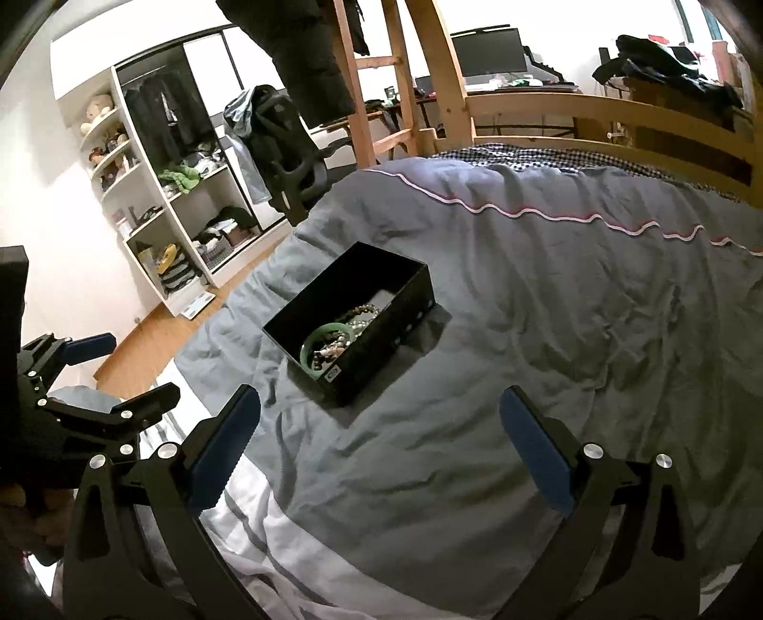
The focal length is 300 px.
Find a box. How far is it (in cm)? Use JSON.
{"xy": [382, 348], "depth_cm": 31.6}
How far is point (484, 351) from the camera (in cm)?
29.4
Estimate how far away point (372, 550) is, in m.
0.18
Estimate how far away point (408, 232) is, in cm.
44.8
